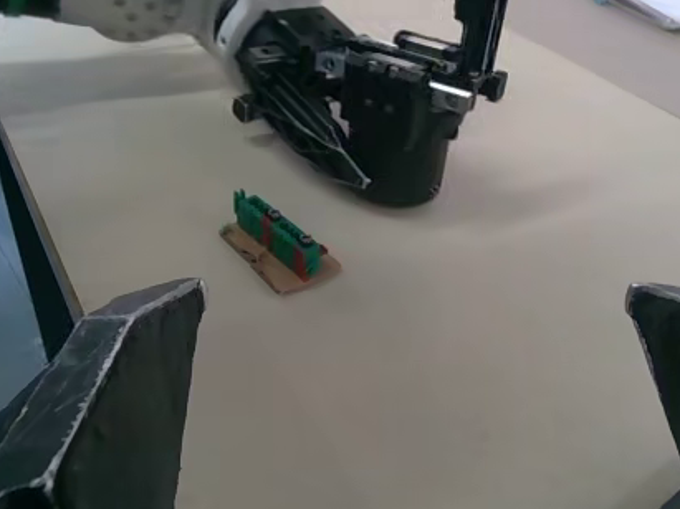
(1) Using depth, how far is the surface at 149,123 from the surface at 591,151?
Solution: 24.6 centimetres.
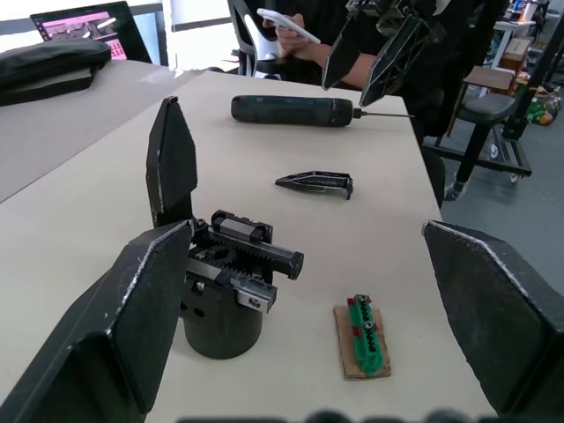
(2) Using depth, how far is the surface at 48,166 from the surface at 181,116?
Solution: 28.6 centimetres.
